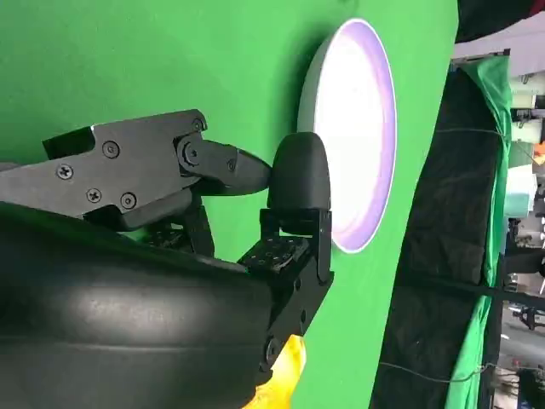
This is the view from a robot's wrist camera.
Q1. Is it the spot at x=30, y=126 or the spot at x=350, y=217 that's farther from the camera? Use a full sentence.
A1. Of the pair the spot at x=30, y=126 and the spot at x=350, y=217, the one farther out is the spot at x=350, y=217.

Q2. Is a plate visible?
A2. yes

